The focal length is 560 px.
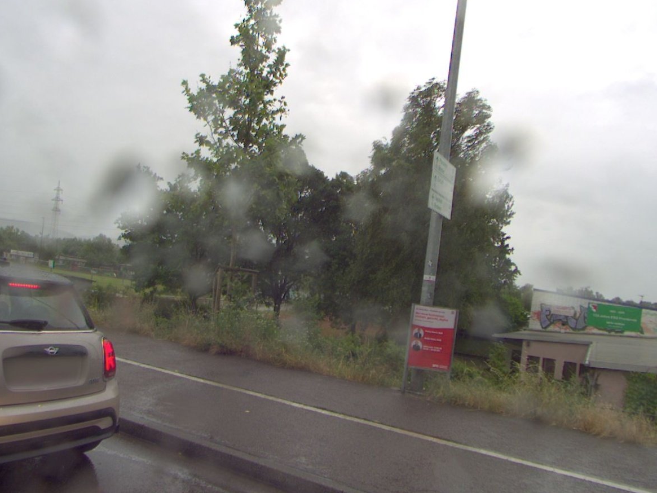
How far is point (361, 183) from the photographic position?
34.1m

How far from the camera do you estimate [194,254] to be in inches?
1879

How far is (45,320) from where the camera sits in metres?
3.64

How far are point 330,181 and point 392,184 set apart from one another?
905 centimetres

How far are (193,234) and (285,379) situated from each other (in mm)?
36750

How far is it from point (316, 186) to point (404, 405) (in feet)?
120

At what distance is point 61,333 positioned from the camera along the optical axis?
3.58m

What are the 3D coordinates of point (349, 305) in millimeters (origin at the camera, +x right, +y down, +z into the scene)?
(1362, 3725, 36836)

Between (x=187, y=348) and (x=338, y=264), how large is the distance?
3500 centimetres

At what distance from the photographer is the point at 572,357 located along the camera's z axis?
35.6 meters

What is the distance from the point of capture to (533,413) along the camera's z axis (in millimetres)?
7547

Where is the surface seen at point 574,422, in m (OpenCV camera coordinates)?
(3.15, 2.20, 7.49)

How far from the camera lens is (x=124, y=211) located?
45.8 meters

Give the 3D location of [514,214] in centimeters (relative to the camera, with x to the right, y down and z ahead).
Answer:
(1700, -272, 5432)

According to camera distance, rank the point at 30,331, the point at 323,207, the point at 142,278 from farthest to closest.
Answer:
the point at 142,278
the point at 323,207
the point at 30,331

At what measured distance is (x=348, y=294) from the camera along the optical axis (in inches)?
1429

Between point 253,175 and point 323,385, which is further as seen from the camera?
point 253,175

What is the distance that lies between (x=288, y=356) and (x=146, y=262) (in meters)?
34.7

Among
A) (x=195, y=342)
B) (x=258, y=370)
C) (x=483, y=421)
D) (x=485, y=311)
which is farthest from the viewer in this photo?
(x=485, y=311)

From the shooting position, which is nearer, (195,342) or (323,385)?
(323,385)

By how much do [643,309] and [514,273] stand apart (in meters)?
10.4

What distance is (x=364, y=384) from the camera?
826 cm

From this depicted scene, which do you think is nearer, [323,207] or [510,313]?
[323,207]
